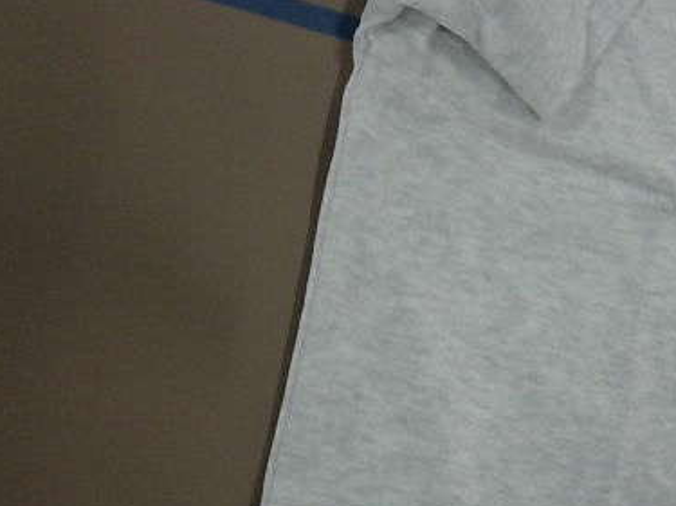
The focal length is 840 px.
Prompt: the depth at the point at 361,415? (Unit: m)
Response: 0.269 m.

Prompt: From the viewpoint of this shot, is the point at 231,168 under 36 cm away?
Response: Yes.

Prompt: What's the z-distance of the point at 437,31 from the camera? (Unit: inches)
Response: 11.4 in.

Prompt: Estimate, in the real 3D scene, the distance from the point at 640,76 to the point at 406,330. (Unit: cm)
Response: 14.0 cm.

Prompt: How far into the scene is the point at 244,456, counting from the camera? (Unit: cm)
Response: 26.6 cm.

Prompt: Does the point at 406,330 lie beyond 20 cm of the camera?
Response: Yes.

